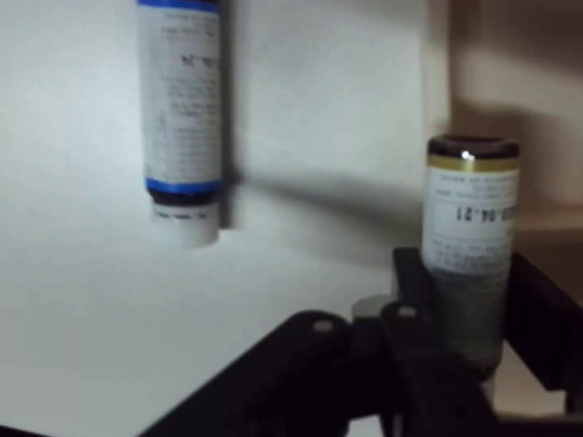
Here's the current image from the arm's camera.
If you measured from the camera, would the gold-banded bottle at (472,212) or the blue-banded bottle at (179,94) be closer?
That's the gold-banded bottle.

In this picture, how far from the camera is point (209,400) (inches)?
Close to 3.9 in.

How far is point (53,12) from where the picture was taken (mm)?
Close to 200 mm.

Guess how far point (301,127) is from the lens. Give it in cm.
Roughly 19.9 cm from the viewpoint.

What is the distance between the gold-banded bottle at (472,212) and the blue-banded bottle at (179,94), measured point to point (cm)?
About 9.7 cm.

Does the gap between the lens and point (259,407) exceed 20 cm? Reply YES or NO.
NO

